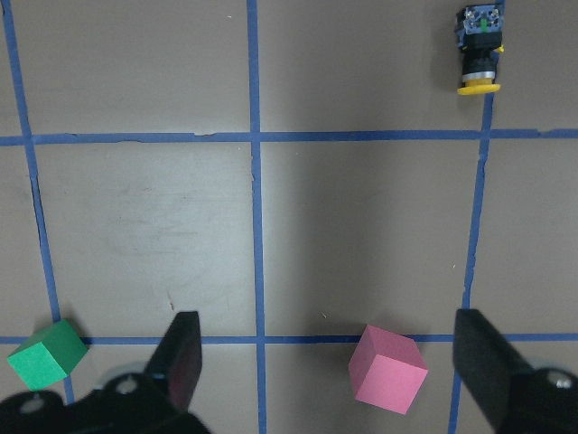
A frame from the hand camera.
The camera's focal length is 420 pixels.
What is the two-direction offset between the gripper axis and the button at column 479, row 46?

right 5.9 in, then up 5.6 in

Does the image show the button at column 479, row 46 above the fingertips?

yes

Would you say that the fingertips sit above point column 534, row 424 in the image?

yes

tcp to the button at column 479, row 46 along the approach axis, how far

10.4 in

